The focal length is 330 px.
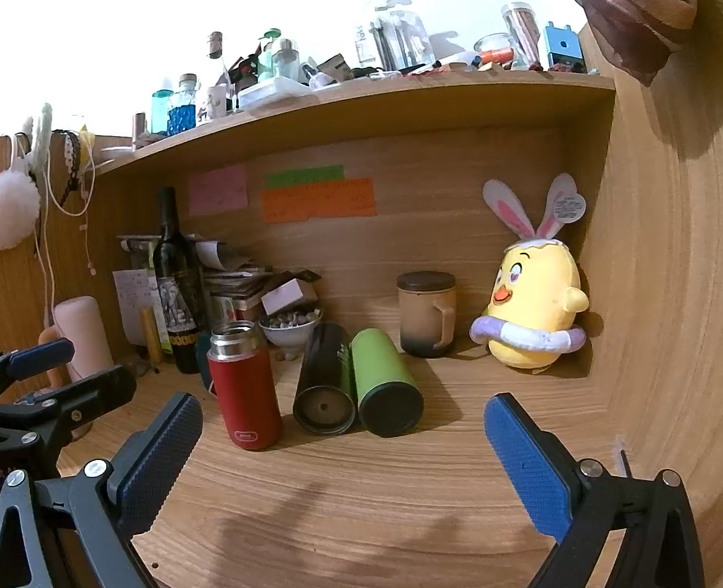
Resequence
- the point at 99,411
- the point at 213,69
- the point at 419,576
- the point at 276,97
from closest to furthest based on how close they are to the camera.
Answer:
1. the point at 99,411
2. the point at 419,576
3. the point at 276,97
4. the point at 213,69

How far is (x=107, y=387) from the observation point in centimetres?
11.5

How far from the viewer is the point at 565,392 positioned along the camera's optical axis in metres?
0.357

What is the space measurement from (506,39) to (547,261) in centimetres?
31.7

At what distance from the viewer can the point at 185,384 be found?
448mm

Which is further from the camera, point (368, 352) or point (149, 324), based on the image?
point (149, 324)

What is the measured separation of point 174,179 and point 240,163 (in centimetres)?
17.7

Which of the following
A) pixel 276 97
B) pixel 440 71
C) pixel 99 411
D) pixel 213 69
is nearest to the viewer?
pixel 99 411

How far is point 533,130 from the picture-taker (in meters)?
0.440

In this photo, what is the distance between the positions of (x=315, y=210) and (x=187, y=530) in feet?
1.666

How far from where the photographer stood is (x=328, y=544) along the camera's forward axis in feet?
0.645

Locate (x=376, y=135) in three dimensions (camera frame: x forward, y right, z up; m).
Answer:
(0.495, 0.026, 0.253)

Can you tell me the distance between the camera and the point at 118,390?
12.1cm

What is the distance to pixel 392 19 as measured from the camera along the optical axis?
0.399m

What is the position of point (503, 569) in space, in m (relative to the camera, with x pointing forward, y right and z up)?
(0.156, 0.101, -0.187)

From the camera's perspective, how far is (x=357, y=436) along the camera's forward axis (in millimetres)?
331

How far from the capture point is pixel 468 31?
16.93 inches

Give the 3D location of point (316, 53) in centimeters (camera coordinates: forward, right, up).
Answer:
(49.4, -7.4, 43.9)

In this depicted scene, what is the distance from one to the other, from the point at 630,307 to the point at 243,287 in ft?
1.767

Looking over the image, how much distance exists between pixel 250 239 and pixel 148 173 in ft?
0.794

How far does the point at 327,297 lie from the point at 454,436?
0.361m

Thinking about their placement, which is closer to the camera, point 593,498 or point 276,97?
point 593,498
